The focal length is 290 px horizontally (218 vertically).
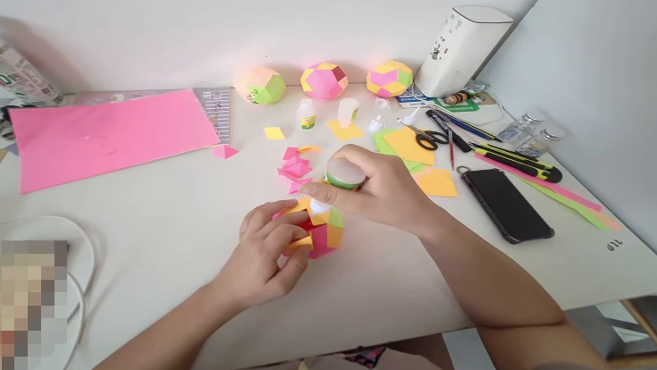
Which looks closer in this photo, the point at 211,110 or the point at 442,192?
the point at 442,192

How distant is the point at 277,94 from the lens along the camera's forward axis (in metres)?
0.52

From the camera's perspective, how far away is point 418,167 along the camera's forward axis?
1.636ft

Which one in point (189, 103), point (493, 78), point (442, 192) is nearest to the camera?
point (442, 192)

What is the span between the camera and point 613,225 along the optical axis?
472mm

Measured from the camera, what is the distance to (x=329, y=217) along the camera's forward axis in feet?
1.11

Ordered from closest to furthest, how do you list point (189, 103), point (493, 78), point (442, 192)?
point (442, 192)
point (189, 103)
point (493, 78)

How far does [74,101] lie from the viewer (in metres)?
0.52

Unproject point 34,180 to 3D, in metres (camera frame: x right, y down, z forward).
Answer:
(-0.452, -0.011, 0.423)

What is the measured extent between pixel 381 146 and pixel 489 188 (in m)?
0.19

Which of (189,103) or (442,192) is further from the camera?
(189,103)

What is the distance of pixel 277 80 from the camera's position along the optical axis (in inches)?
19.58

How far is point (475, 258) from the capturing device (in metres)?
0.27

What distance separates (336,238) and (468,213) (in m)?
0.23

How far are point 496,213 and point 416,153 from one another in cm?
17.1

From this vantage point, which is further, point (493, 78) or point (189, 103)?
point (493, 78)

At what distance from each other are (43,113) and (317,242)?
1.873ft

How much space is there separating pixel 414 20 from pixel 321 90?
0.870 feet

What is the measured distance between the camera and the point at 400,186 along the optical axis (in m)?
0.24

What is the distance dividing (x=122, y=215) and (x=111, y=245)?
5.3 centimetres

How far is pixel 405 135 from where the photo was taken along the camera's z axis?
53.6 centimetres

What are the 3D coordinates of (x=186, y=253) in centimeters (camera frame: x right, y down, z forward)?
(-18.8, 11.8, 39.1)

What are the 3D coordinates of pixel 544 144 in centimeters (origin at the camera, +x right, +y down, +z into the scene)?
(38.9, -9.9, 52.3)
